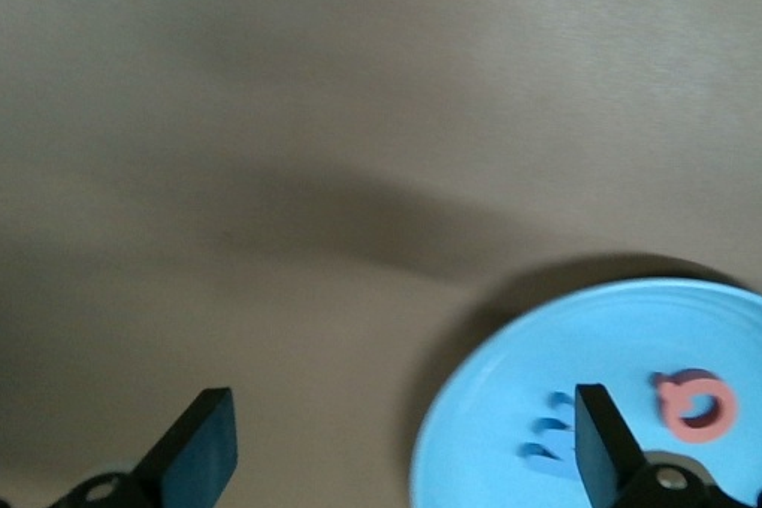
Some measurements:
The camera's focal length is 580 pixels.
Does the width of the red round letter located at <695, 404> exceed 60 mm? no
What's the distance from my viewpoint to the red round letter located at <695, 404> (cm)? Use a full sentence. Seen from the camera, the red round letter located at <695, 404> lies at a depth of 25.6 cm.
